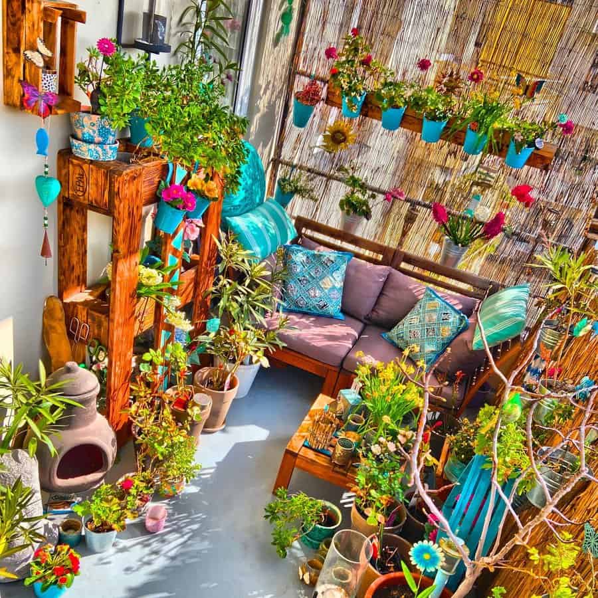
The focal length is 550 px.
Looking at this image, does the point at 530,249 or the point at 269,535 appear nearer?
the point at 269,535

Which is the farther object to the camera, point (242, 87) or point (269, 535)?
point (242, 87)

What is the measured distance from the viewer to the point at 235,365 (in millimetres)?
3031

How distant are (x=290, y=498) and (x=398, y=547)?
1.92 ft

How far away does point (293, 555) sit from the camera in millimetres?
2533

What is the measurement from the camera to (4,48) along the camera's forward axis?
175 cm

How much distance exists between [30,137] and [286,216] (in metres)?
2.10

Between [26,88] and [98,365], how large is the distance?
122cm

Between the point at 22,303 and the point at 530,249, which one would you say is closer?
the point at 22,303

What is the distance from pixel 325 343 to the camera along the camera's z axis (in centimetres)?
345

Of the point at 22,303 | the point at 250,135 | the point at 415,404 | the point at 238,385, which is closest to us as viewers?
the point at 22,303

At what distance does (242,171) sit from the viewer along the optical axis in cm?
340

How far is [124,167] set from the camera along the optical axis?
85.3 inches

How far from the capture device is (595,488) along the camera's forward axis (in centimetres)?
173

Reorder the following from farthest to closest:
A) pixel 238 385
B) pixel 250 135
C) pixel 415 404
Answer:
pixel 250 135 > pixel 238 385 > pixel 415 404

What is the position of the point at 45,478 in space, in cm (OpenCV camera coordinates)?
(-103, 73, 223)

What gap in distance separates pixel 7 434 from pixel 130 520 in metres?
0.88

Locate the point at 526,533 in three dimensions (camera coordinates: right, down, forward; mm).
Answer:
(685, 707, 1652)

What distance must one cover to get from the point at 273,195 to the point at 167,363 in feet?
7.05

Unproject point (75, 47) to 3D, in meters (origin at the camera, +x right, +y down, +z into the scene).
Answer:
(-0.81, -0.92, 2.00)

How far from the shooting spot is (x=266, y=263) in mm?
3641

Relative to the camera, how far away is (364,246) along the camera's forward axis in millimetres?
4098

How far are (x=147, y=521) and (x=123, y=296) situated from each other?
1.02 metres
